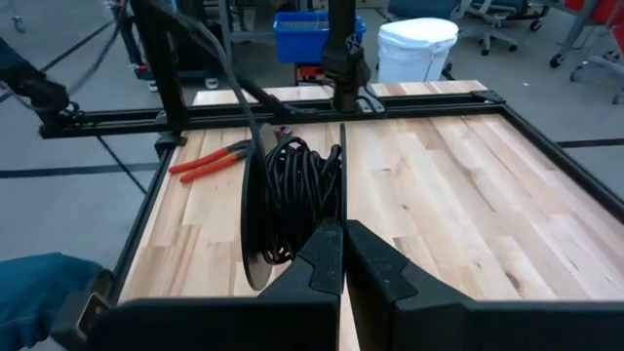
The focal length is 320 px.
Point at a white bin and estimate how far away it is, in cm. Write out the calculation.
Pixel: (416, 40)
Edges: (379, 50), (448, 50)
Size in the image = 448 - 379 = 69 px
True size ≈ 37.7 cm
Distance = focal length * true size / size in the image = 320 * 37.7 / 69 = 174.8 cm
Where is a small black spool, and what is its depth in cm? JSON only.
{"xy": [254, 224], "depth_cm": 11.9}
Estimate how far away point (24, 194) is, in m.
1.603
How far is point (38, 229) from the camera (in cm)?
143.0
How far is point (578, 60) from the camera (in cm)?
303.2
